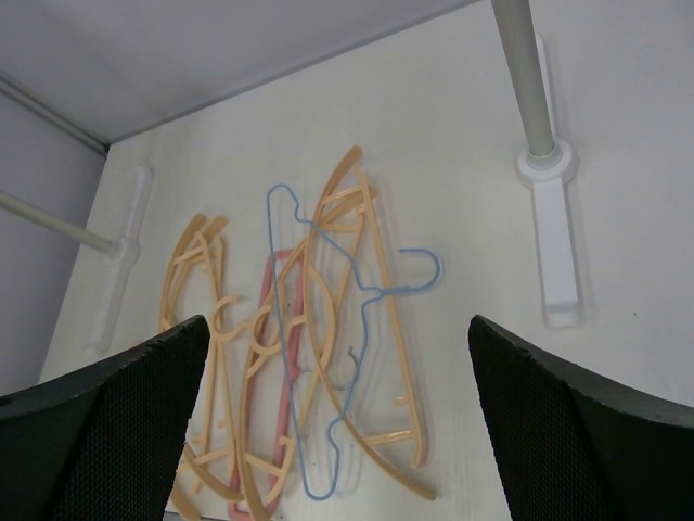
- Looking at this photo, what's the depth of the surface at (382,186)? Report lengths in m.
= 0.582
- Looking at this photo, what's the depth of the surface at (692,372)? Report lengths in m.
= 0.358
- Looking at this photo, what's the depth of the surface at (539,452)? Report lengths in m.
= 0.095
